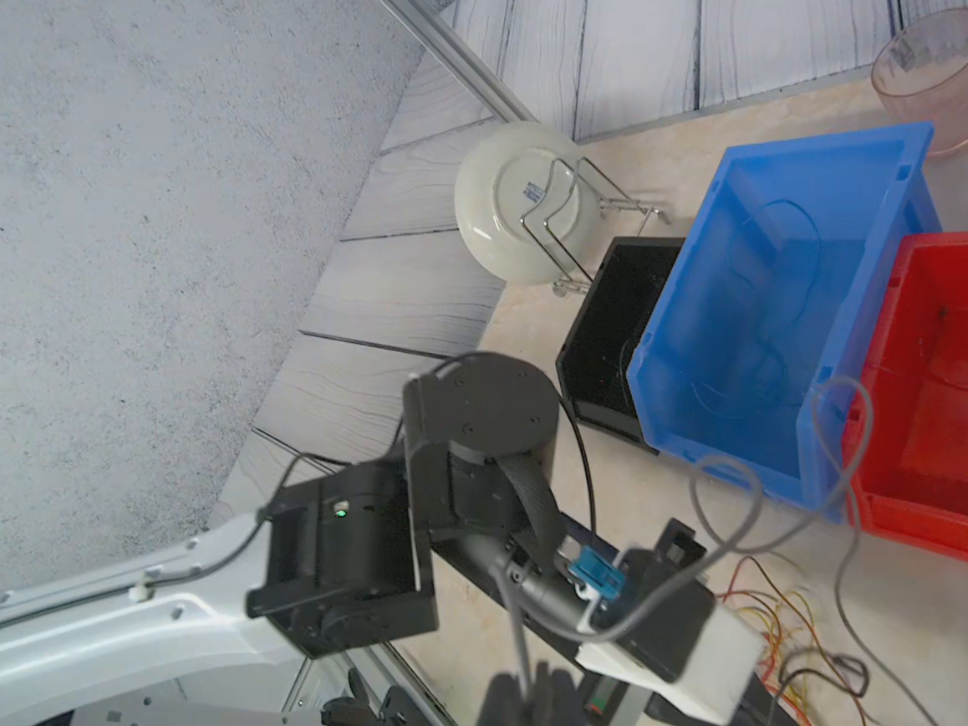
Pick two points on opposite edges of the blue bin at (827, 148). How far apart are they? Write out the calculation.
Actual size ~ 15.3 cm
Edges: (686, 242), (876, 321)
Size in the image = sqrt((876 - 686)**2 + (321 - 242)**2) = 206 px
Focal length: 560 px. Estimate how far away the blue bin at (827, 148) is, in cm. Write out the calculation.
Distance = focal length * actual size / size in the image = 560 * 15.3 / 206 = 41.6 cm
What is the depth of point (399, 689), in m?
0.62
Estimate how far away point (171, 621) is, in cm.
25.4
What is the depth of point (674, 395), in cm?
46.6
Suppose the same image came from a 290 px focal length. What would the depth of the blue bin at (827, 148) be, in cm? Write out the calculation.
Distance = focal length * actual size / size in the image = 290 * 15.3 / 206 = 21.5 cm
